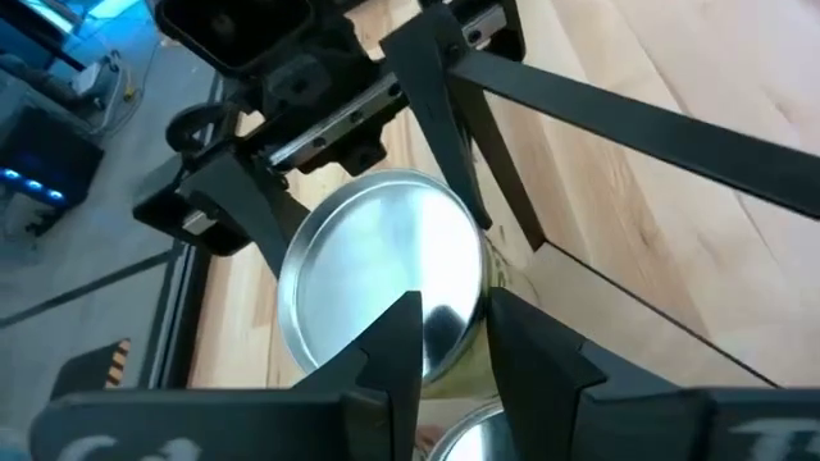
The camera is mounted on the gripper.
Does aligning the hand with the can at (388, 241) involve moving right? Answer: No.
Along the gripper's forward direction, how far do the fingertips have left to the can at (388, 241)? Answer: Around 0.024 metres forward.
